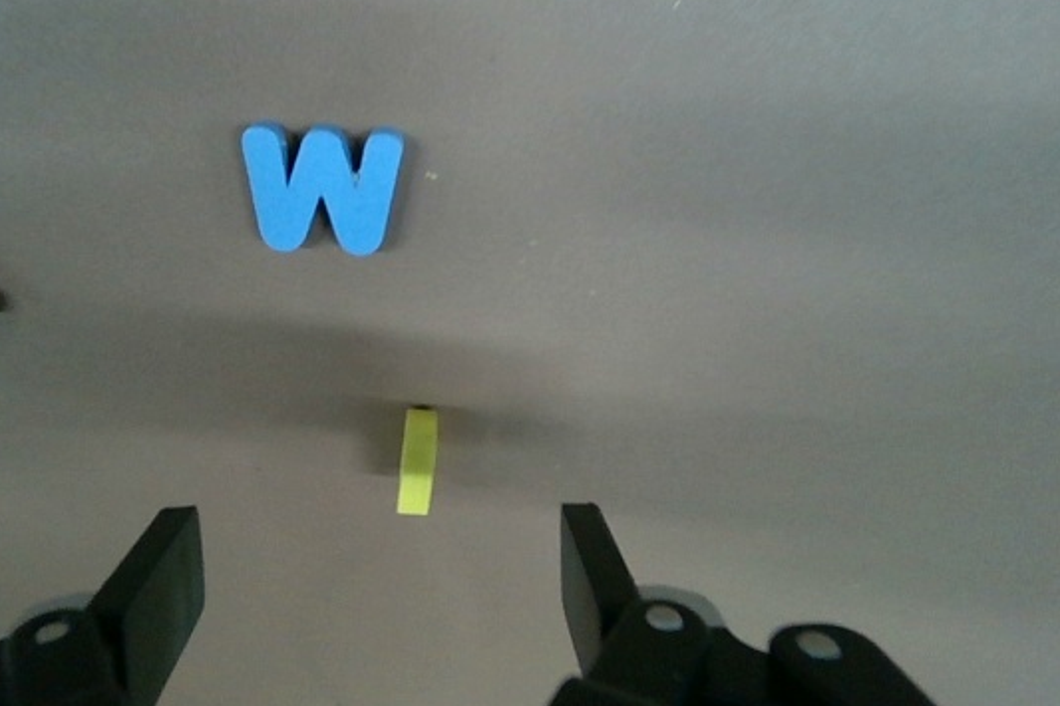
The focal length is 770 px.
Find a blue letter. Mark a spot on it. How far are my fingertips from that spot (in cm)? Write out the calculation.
Where the fingertips would meet: pixel (381, 527), depth ≈ 16.4 cm
Blue letter: pixel (358, 195), depth ≈ 18.9 cm
Forward = object depth - fingertip depth = 18.9 - 16.4 = 2.5 cm
Right of the fingertips ≈ -0.7 cm
Down from the fingertips ≈ -7.2 cm
Distance = √(forward² + right² + down²) = √(2.5² + (-0.7)² + (-7.2)²) = 7.7 cm
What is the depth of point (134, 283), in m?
0.207
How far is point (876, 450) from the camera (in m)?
0.219
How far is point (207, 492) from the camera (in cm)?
23.0
